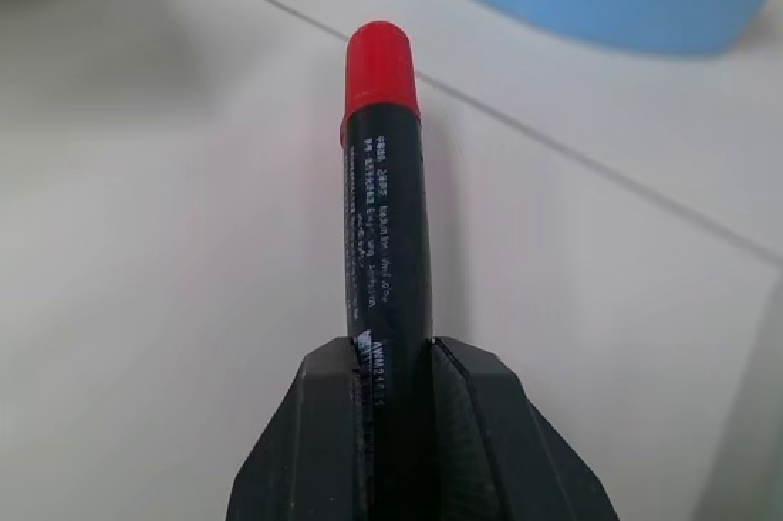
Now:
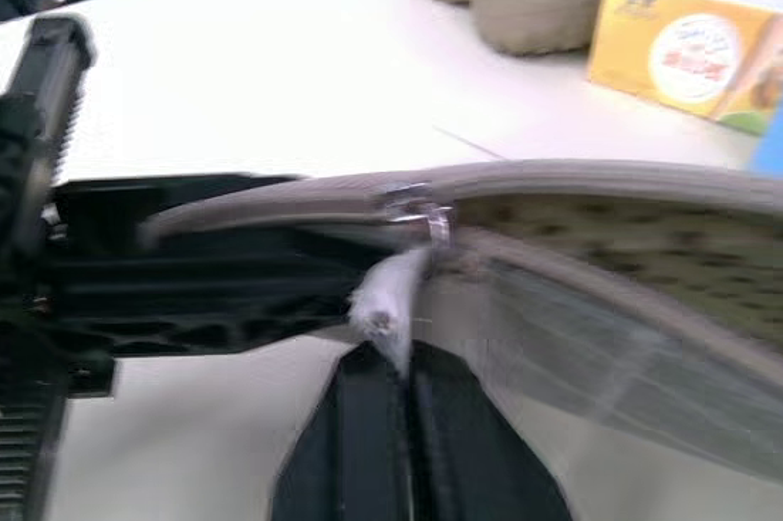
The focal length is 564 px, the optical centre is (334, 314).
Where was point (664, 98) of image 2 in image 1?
out of view
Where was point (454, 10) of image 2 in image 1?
out of view
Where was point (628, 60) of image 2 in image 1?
out of view
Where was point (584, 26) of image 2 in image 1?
out of view
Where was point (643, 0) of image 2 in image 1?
out of view
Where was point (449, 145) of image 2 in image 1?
out of view
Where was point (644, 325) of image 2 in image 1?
out of view
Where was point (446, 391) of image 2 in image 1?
on the gripper
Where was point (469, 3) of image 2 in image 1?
out of view
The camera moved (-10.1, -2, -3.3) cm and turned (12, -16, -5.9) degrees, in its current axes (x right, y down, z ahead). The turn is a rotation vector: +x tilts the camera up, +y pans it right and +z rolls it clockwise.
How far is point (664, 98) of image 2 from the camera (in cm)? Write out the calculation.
Match in image 1: out of view, so can't triangulate
Depth by eye ≈ 33.1 cm
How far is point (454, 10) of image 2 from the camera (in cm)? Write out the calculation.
Match in image 1: out of view, so can't triangulate
Depth by eye ≈ 44.3 cm
